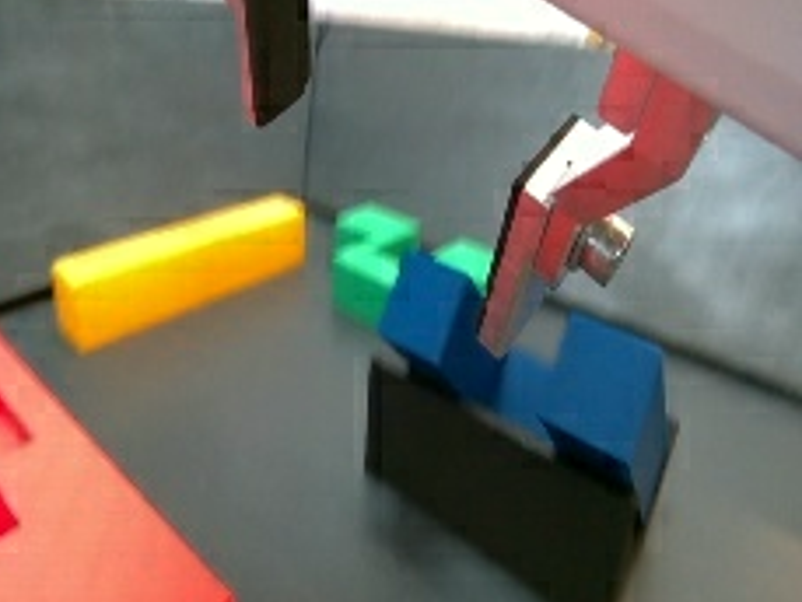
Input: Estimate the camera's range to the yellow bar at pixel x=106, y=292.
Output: 35.6 centimetres
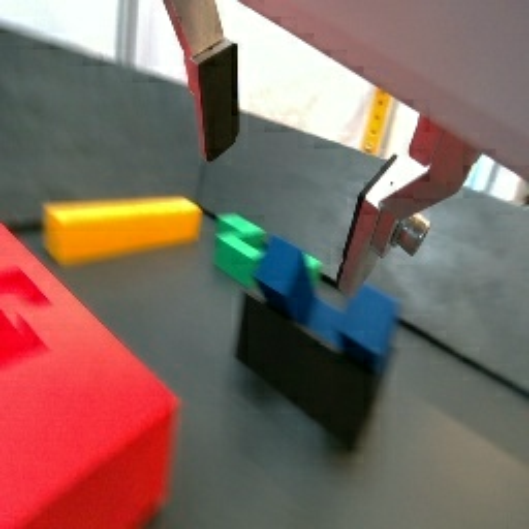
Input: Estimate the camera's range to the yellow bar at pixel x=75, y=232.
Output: 33.9 centimetres
